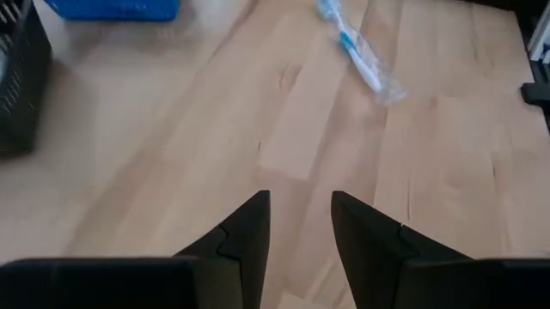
Prompt: Let me know the depth of the toothbrush at 371,81. Round it.
Response: ~27 centimetres

Prompt: alignment move for the toothbrush at 371,81? Round it.
Response: right 8 centimetres; up 3 centimetres

